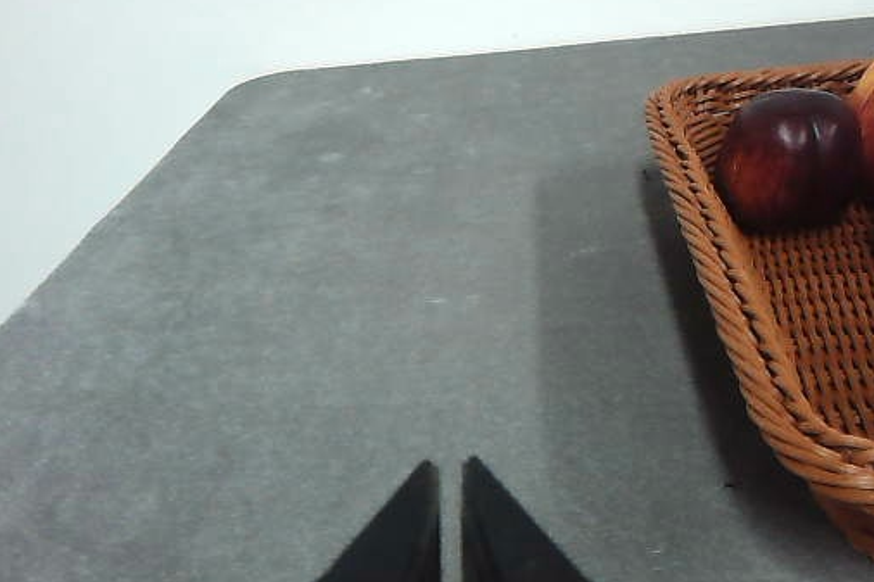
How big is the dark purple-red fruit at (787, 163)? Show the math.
True size ≈ 6.3 cm
Edge pixels: (787, 88), (787, 228)
Size in the image = 228 - 88 = 140 px
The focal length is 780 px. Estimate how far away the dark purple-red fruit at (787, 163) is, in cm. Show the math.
Distance from the camera = focal length * true size / size in the image = 780 * 6.3 / 140 = 35.1 cm
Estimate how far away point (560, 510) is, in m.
0.265
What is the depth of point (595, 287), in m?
0.376
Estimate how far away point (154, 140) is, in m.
0.788
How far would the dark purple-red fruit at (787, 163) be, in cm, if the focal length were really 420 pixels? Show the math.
Distance from the camera = focal length * true size / size in the image = 420 * 6.3 / 140 = 18.9 cm
